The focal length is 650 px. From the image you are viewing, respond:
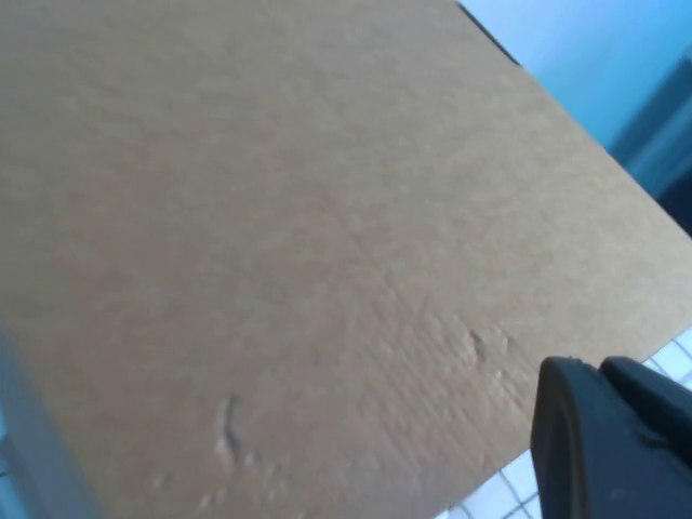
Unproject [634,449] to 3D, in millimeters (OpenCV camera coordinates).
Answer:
(37, 23, 83)

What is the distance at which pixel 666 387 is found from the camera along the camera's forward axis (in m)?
0.102

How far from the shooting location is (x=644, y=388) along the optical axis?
100 millimetres

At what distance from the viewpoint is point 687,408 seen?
95 millimetres

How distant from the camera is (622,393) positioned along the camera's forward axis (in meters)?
0.101

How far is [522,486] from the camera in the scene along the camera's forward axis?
52.4cm

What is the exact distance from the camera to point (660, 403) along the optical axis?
9.5 cm

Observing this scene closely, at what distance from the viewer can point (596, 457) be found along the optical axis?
0.264 feet

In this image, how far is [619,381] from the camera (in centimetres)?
10.4

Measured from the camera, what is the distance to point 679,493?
72mm
